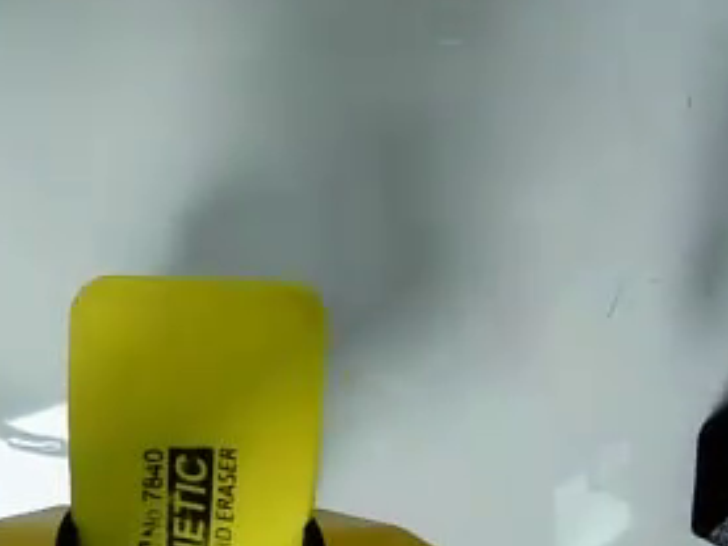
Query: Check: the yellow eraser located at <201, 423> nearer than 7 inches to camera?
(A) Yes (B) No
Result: (A)
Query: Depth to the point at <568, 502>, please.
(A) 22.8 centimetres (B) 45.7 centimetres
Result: (A)
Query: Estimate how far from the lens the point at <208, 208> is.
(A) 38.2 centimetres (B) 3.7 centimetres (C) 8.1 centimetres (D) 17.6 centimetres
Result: (D)
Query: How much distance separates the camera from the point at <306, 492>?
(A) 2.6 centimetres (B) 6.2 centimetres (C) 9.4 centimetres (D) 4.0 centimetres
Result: (C)
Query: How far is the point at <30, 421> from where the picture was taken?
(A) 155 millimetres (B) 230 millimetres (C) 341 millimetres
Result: (A)
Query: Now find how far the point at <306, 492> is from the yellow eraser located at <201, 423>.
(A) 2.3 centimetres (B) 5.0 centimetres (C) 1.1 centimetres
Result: (A)
